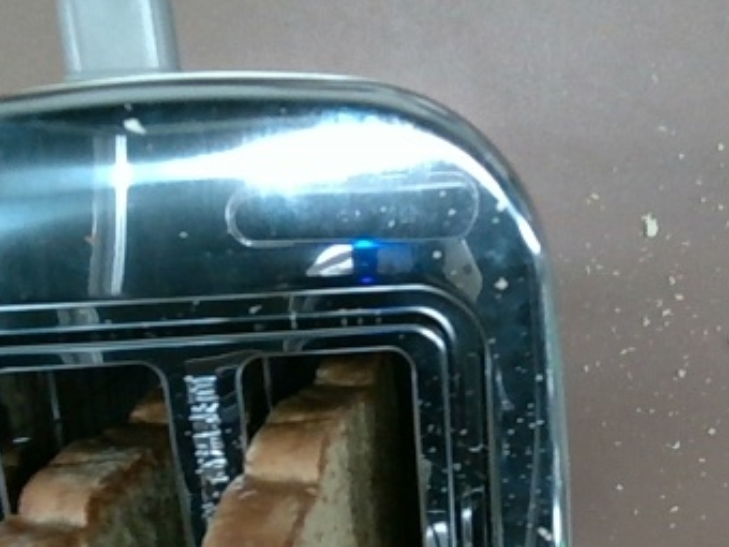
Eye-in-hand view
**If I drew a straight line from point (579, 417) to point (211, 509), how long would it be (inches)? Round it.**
~9 inches

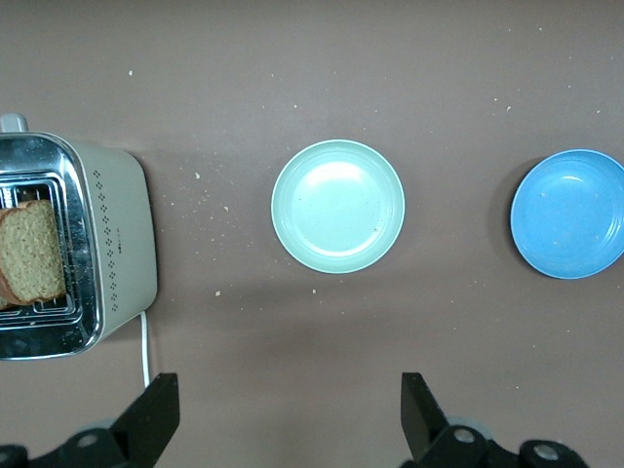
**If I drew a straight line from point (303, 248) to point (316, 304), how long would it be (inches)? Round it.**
~4 inches

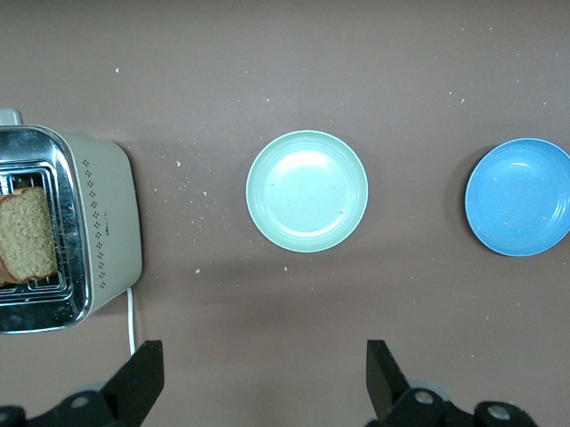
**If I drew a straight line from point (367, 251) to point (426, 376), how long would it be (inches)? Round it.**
~10 inches

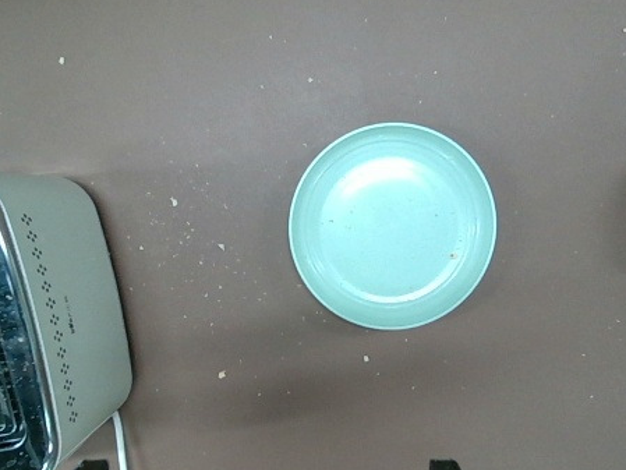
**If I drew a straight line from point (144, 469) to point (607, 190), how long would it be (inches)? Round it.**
~22 inches

